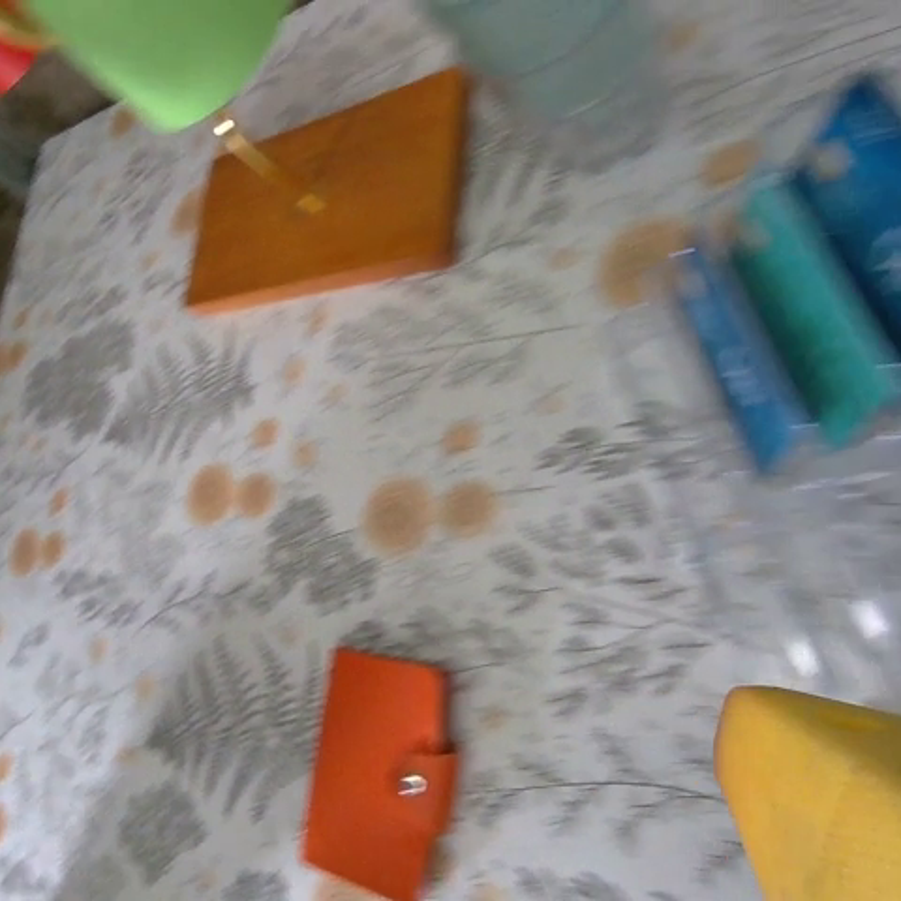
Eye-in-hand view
Looking at this frame, how far are the fingertips from the card holder at (376,770)?
Answer:
27.2 centimetres.
Compared with the jaws, is the credit cards at (817,310) on the left or the right?
Answer:
Right, I think.
If we only count the gripper's forward direction, how far is the credit cards at (817,310) from the fingertips?
Answer:
14.2 centimetres or so.
Do the fingers need to come up or go down in the wrist cam's view to aim at the credit cards at (817,310)?
Answer:
It's up.
